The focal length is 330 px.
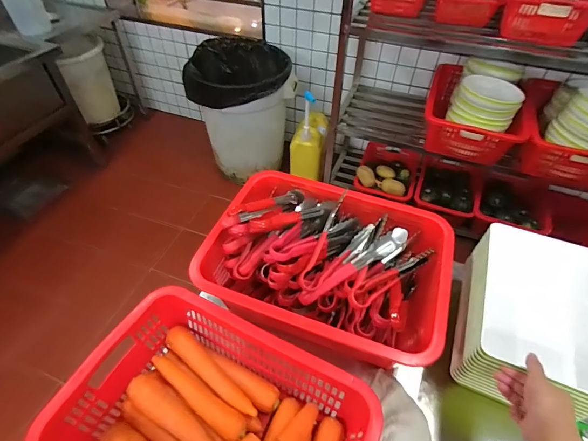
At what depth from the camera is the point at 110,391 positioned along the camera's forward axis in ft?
1.947

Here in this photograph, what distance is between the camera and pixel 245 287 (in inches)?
28.99

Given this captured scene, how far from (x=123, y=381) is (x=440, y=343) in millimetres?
566

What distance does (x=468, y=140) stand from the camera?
1337 millimetres

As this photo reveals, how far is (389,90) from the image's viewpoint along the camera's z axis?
5.966 ft

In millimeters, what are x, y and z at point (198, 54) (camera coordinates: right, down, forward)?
(-497, -869, 1745)

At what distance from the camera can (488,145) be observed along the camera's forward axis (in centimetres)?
132.4

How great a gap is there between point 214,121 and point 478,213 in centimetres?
145.5

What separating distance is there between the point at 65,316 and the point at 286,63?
1.727m

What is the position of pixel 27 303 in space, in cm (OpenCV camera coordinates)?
(-137.5, 42.8, 172.5)

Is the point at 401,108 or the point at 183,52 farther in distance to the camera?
the point at 183,52

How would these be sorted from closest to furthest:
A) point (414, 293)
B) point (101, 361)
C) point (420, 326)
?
point (101, 361) → point (420, 326) → point (414, 293)

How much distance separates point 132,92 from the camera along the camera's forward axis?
2.306m

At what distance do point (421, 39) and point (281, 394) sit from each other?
5.306ft

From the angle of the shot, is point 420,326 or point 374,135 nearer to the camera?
point 420,326

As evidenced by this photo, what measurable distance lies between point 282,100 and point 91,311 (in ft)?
4.935

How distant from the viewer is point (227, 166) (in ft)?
6.576

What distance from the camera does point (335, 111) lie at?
152.9cm

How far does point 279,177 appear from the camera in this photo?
0.800 meters

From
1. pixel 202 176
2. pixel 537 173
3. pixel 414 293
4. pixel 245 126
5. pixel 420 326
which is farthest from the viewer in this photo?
pixel 202 176

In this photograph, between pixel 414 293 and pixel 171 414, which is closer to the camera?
pixel 171 414

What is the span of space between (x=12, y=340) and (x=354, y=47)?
2.194 meters

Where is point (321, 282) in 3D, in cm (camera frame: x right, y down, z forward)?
(5.1, 11.3, 61.0)
